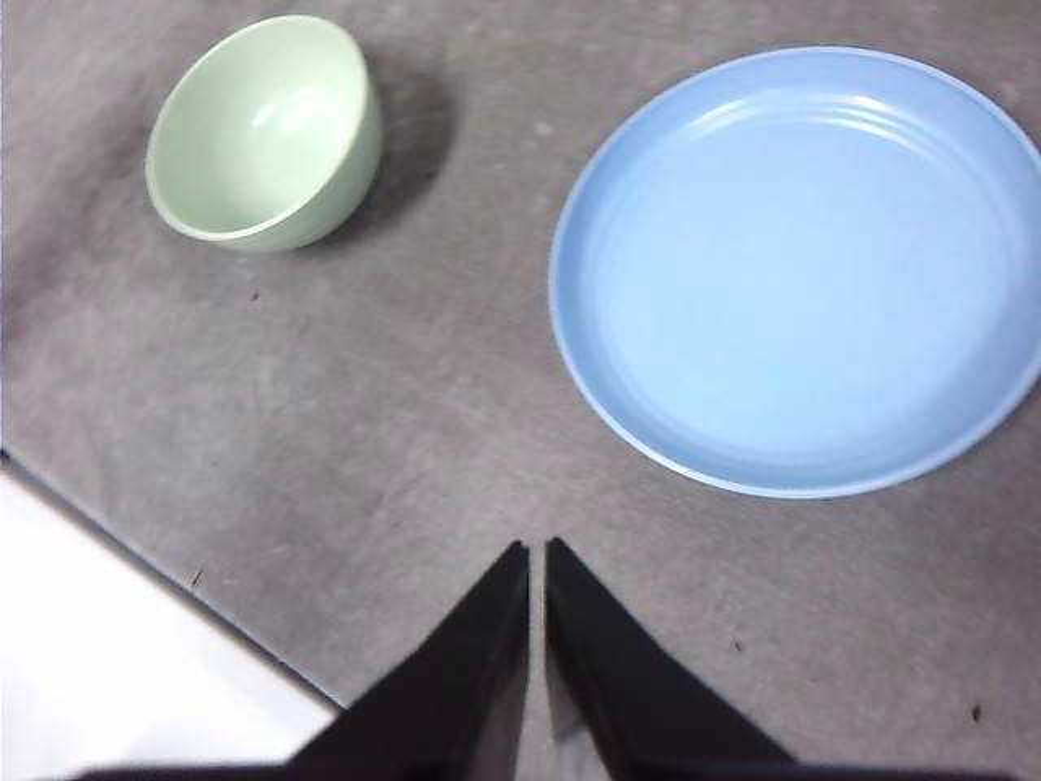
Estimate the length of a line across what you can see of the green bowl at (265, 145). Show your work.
Actual size ≈ 12.9 cm
Edge pixels: (152, 132), (381, 132)
Size in the image = 381 - 152 = 229 px
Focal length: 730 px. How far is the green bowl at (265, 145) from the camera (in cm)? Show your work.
Distance from the camera = focal length · actual size / size in the image = 730 · 12.9 / 229 = 41.1 cm
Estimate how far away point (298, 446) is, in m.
0.381
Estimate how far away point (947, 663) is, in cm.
26.3
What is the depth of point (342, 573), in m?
0.351
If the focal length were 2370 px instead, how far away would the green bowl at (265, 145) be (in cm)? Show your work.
Distance from the camera = focal length · actual size / size in the image = 2370 · 12.9 / 229 = 133.5 cm
